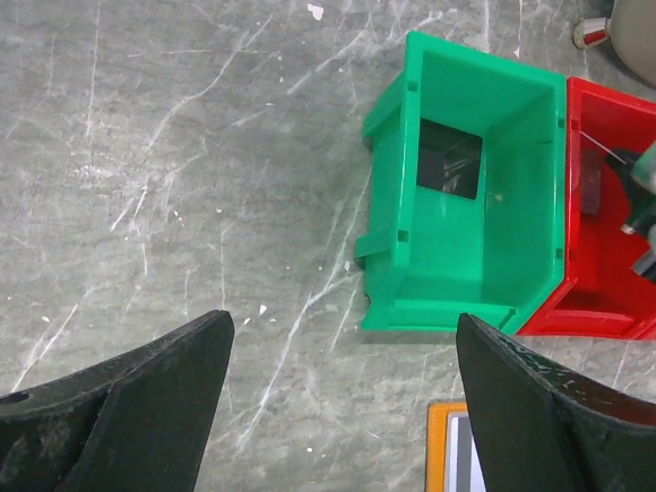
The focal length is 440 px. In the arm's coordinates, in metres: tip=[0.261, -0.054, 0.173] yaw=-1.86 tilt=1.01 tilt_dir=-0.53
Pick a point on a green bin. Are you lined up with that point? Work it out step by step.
Green bin: at (466, 130)
Going straight down, the gripper lands at: (282, 320)
Error right in the picture ~ 0.144 m
Error up in the picture ~ 0.151 m
Picture right, in the arm's axes = (cos(yaw), sin(yaw)) = (cos(-1.86), sin(-1.86)) = (-0.285, -0.958)
Picture up, in the arm's axes = (-sin(yaw), cos(yaw)) = (0.958, -0.285)
Move = error right * picture right + error up * picture up = 0.144 * (-0.285, -0.958) + 0.151 * (0.958, -0.285) = (0.104, -0.181) m
Target = tip + move = (0.261, -0.054) + (0.104, -0.181) = (0.365, -0.235) m
Length of the move = sqrt(0.104**2 + (-0.181)**2) = 0.209 m
Lined up (within 0.02 m)? 0.209 >= 0.02, so no
